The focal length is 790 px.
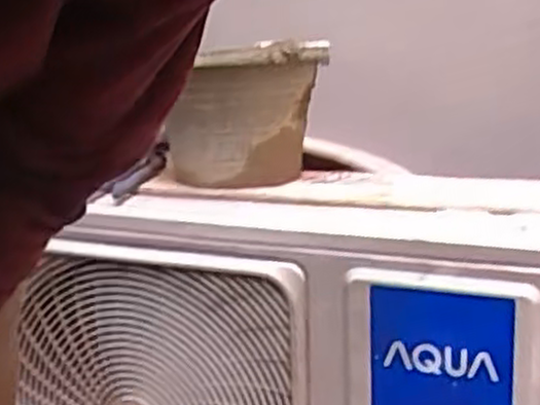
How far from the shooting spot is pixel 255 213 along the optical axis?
0.96 meters

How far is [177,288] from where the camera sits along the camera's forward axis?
89.8 centimetres

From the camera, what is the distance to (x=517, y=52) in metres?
1.10

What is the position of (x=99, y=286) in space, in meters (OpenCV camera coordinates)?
(-0.207, 0.102, 0.978)

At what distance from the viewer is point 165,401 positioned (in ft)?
3.10

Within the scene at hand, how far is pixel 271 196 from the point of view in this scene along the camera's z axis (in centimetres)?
96.7

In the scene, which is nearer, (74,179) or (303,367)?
(74,179)

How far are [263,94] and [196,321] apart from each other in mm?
290

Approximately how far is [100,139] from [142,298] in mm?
573

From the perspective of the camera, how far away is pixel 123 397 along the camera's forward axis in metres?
0.97

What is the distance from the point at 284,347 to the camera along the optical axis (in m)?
0.87

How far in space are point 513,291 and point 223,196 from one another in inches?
15.14

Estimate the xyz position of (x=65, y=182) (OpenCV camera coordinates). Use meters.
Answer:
(-0.094, -0.009, 0.372)

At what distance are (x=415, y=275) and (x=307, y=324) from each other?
0.14 metres

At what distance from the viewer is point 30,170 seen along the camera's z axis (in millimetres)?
355

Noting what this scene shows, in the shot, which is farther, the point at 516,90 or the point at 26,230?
the point at 516,90

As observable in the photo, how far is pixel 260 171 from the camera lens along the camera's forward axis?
3.214 ft

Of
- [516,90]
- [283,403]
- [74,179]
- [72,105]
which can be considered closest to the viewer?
[72,105]

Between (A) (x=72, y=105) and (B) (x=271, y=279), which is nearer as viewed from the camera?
(A) (x=72, y=105)

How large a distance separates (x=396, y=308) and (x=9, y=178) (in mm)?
517

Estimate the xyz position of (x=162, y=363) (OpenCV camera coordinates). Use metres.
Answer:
(-0.126, 0.188, 0.933)

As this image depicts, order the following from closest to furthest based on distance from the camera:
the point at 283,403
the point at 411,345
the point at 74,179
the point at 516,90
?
the point at 74,179 < the point at 411,345 < the point at 283,403 < the point at 516,90

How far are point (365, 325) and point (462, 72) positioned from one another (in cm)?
48.6
